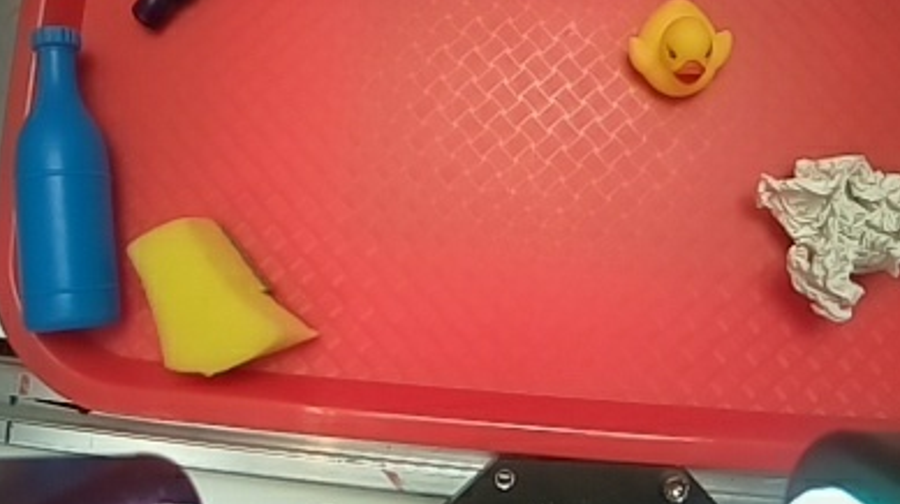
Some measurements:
Quick check: width of the bottle at [61, 195] in meters? Just the number.
0.03
Let me know the length of the bottle at [61, 195]. Report lengths in meters. Just the number.
0.11
How far from the camera would you say the bottle at [61, 195] is in meters? Just the number.
0.27
